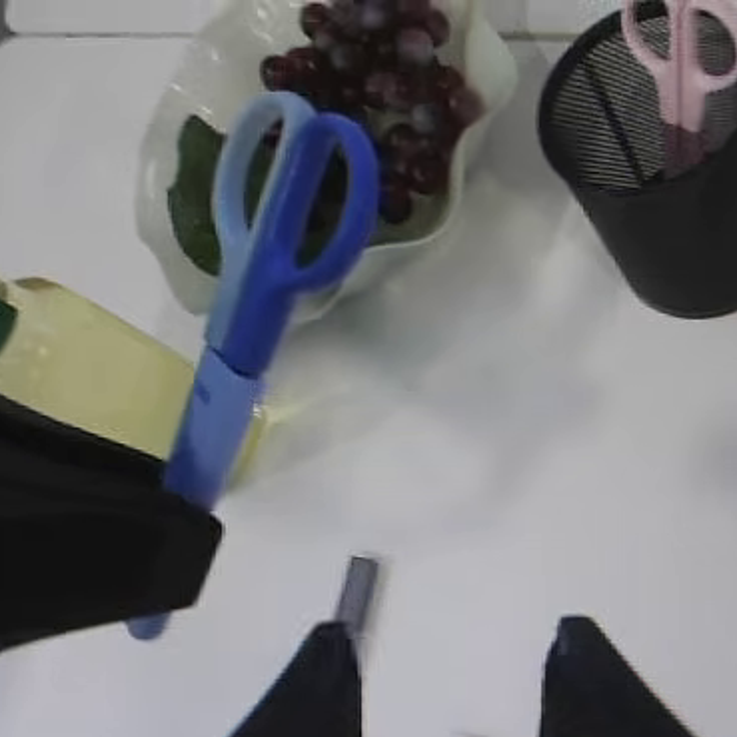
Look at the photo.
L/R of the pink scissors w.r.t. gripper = Right
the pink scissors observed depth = 36.2 cm
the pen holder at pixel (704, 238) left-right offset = 10.2 cm to the right
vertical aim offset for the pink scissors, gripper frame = 4.3 cm up
